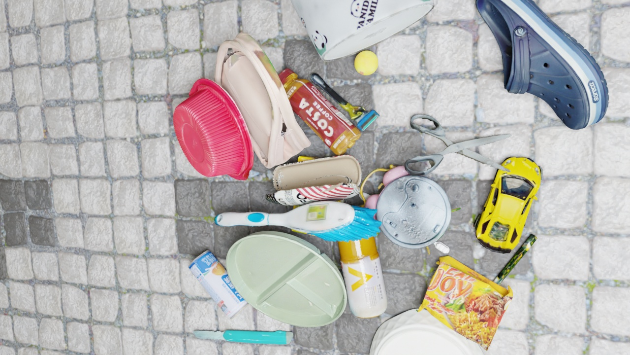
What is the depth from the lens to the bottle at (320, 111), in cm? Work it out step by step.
Opposite edges: (279, 74), (351, 146)
True size across the view: about 17.9 cm
Size in pixels = sqrt((351 - 279)^2 + (146 - 74)^2) = 102 px
Focal length: about 450 px
Depth = focal length * true size / size in pixels = 450 * 17.9 / 102 = 79.0 cm
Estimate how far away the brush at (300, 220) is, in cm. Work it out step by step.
Opposite edges: (217, 215), (375, 236)
True size across the view: about 27.2 cm
Size in pixels = sqrt((375 - 217)^2 + (236 - 215)^2) = 159 px
Depth = focal length * true size / size in pixels = 450 * 27.2 / 159 = 77.0 cm
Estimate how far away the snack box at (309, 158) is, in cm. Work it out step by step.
Opposite edges: (312, 156), (305, 234)
True size across the view: about 14.0 cm
Size in pixels = sqrt((312 - 305)^2 + (234 - 156)^2) = 78 px
Depth = focal length * true size / size in pixels = 450 * 14.0 / 78 = 80.8 cm
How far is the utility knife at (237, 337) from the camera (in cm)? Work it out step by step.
Opposite edges: (194, 335), (293, 336)
True size across the view: about 19.8 cm
Size in pixels = sqrt((293 - 194)^2 + (336 - 335)^2) = 99 px
Depth = focal length * true size / size in pixels = 450 * 19.8 / 99 = 90.0 cm
